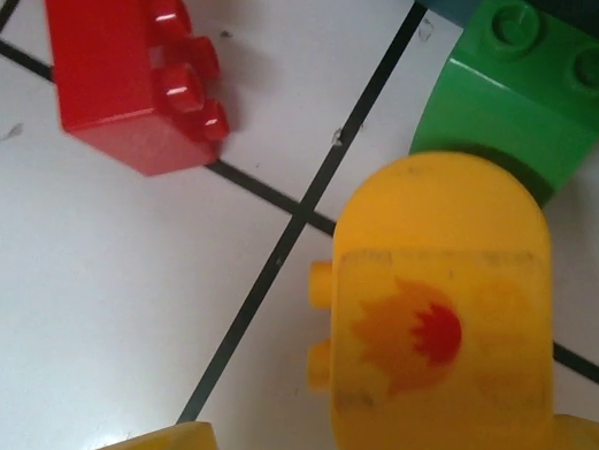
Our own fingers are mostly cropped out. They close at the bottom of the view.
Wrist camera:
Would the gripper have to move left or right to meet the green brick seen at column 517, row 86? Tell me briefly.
Confirmed: right.
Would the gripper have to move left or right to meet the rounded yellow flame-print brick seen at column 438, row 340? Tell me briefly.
Confirmed: right.
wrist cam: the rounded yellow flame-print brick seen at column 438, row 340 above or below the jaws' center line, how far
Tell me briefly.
Estimate: 3 cm up.
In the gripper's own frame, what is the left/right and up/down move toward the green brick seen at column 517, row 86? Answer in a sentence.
You'd move 3 cm right and 7 cm up.
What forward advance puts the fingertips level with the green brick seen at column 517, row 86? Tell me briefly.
The green brick seen at column 517, row 86: 2 cm.
